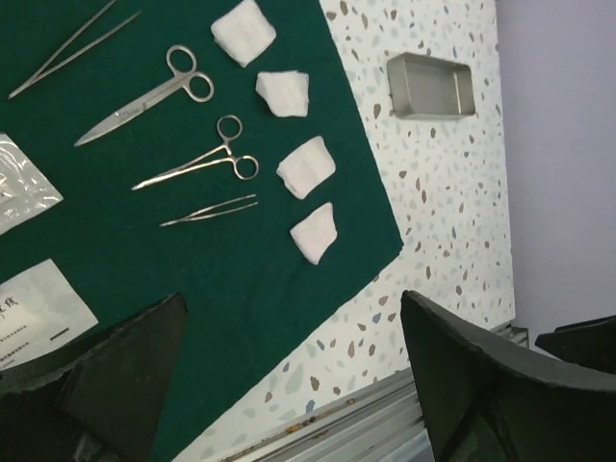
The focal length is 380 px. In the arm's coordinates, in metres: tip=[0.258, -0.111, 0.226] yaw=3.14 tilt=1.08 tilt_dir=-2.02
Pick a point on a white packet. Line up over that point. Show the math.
White packet: pixel (26, 192)
Where the gripper would land: (141, 277)
Gap right in the image ~ -0.080 m
Gap up in the image ~ 0.062 m
Image right, in the arm's axes = (cos(yaw), sin(yaw)) = (cos(3.14), sin(3.14)) = (-1.000, 0.002)
Image up, in the arm's axes = (-sin(yaw), cos(yaw)) = (-0.002, -1.000)
Move = gap right * image right + gap up * image up = -0.080 * (-1.000, 0.002) + 0.062 * (-0.002, -1.000) = (0.080, -0.062) m
Goal = tip + move = (0.258, -0.111) + (0.080, -0.062) = (0.338, -0.173) m
Distance to move = sqrt(0.080**2 + (-0.062)**2) = 0.101 m
Lined up to begin with (within 0.02 m)? 0.101 >= 0.02, so no
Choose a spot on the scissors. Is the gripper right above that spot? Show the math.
Scissors: pixel (180, 81)
Where the gripper would land: (141, 277)
Gap right in the image ~ 0.027 m
Gap up in the image ~ 0.177 m
Image right, in the arm's axes = (cos(yaw), sin(yaw)) = (cos(3.14), sin(3.14)) = (-1.000, 0.002)
Image up, in the arm's axes = (-sin(yaw), cos(yaw)) = (-0.002, -1.000)
Move = gap right * image right + gap up * image up = 0.027 * (-1.000, 0.002) + 0.177 * (-0.002, -1.000) = (-0.027, -0.177) m
Goal = tip + move = (0.258, -0.111) + (-0.027, -0.177) = (0.231, -0.288) m
Distance to move = sqrt((-0.027)**2 + (-0.177)**2) = 0.179 m
Lined up (within 0.02 m)? 0.179 >= 0.02, so no
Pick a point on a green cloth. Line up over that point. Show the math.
Green cloth: pixel (255, 297)
Where the gripper would land: (141, 277)
Gap right in the image ~ 0.111 m
Gap up in the image ~ -0.023 m
Image right, in the arm's axes = (cos(yaw), sin(yaw)) = (cos(3.14), sin(3.14)) = (-1.000, 0.002)
Image up, in the arm's axes = (-sin(yaw), cos(yaw)) = (-0.002, -1.000)
Move = gap right * image right + gap up * image up = 0.111 * (-1.000, 0.002) + (-0.023) * (-0.002, -1.000) = (-0.111, 0.023) m
Goal = tip + move = (0.258, -0.111) + (-0.111, 0.023) = (0.147, -0.088) m
Distance to move = sqrt((-0.111)**2 + 0.023**2) = 0.113 m
Lined up to begin with (within 0.02 m)? 0.113 >= 0.02, so no
